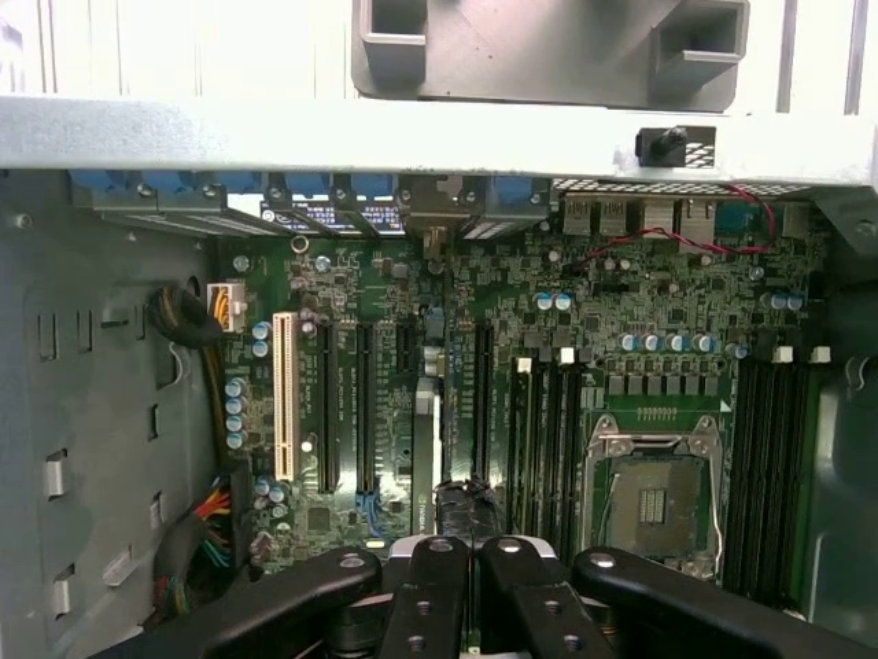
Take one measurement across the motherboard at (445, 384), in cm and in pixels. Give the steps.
Real size ≈ 27.2 cm
Opposite edges: (227, 380), (739, 390)
Size in the image = √((739 - 227)² + (390 - 380)²) = 512 px
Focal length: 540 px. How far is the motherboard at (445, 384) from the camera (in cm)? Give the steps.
Distance = focal length × real size / size in the image = 540 × 27.2 / 512 = 28.7 cm
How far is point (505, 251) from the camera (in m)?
0.280
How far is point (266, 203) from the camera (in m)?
0.170
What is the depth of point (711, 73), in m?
0.265
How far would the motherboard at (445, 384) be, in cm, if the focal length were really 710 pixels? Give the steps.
Distance = focal length × real size / size in the image = 710 × 27.2 / 512 = 37.7 cm
